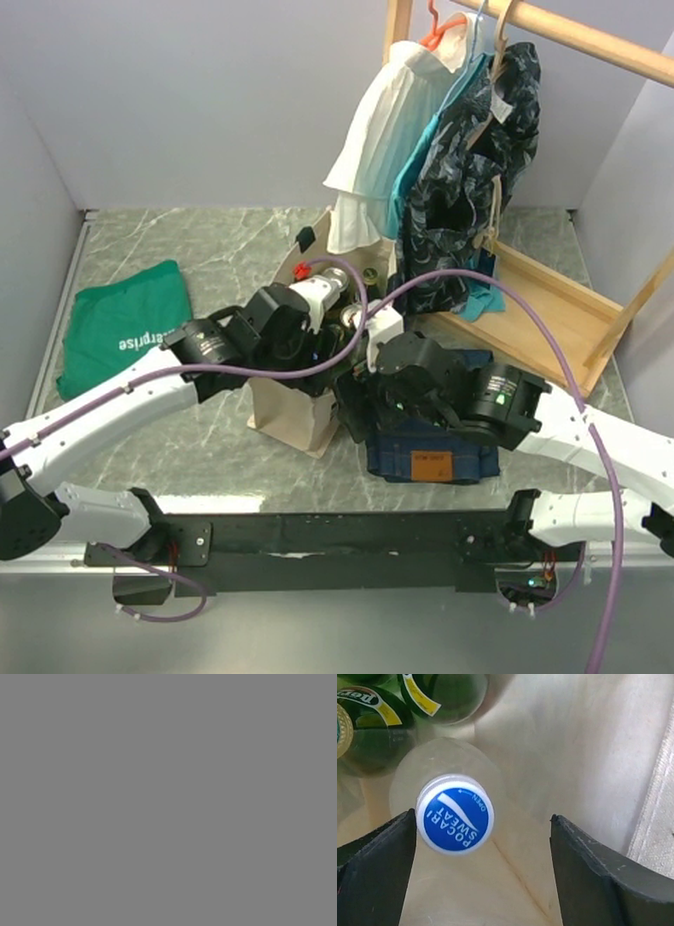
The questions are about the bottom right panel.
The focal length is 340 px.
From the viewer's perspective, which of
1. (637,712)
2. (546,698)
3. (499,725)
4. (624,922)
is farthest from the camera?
(499,725)

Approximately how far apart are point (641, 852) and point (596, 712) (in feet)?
0.242

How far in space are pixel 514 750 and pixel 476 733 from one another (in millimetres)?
61

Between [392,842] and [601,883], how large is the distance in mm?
73

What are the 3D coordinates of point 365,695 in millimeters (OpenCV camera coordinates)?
(-83, -63, 192)

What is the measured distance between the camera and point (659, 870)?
11.6cm

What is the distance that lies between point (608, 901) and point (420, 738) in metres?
0.272

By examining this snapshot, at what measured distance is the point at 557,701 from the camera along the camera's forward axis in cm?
20.5

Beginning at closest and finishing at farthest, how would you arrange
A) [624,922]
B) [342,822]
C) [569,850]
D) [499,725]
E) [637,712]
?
[624,922] → [569,850] → [637,712] → [342,822] → [499,725]

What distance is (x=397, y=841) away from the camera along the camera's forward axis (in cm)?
12.1

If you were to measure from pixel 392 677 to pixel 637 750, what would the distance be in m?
0.190

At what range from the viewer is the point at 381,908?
0.107 metres

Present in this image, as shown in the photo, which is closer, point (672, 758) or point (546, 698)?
point (672, 758)

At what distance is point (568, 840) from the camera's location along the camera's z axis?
113 mm

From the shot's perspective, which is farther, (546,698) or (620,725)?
(546,698)

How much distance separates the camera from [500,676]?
0.271m

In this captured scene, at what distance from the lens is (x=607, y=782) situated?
0.152 metres

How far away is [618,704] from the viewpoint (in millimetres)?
145

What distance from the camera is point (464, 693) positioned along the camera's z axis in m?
0.211

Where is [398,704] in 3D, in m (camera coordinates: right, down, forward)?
(-0.074, -0.066, 0.224)

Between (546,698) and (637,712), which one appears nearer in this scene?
(637,712)

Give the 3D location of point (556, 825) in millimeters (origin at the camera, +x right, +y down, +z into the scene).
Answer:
(20, 10, 136)

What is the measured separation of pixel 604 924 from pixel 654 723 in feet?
0.269
